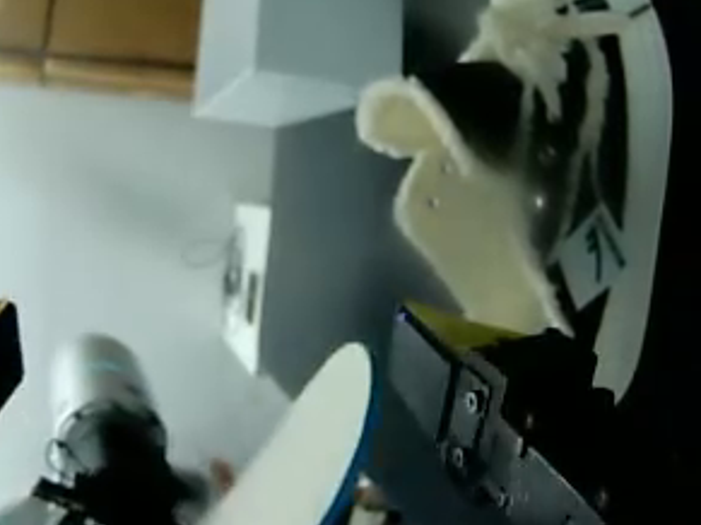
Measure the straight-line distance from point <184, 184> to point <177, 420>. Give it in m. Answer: 0.812
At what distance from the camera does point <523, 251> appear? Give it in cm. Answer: 18.5
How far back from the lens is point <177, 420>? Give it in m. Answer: 1.633
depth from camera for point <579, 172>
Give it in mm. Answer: 197
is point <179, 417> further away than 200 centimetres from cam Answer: no
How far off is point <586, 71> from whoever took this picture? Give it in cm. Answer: 19.2
